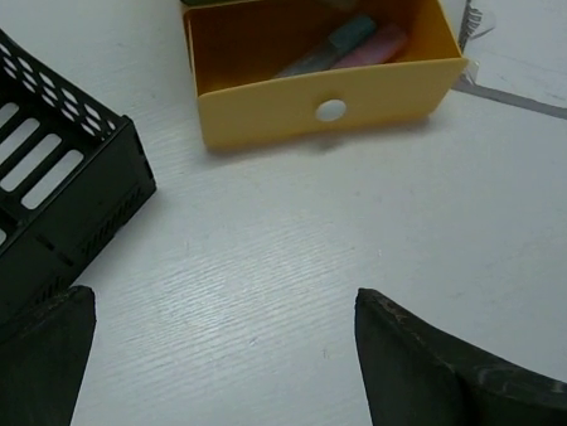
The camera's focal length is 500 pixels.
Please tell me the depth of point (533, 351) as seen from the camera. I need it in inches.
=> 13.6
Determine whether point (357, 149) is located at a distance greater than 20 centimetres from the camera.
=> Yes
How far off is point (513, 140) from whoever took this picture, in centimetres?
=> 40.9
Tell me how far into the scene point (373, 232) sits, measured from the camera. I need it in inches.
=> 14.5
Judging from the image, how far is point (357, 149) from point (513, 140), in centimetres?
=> 12.5
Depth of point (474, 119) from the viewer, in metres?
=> 0.413
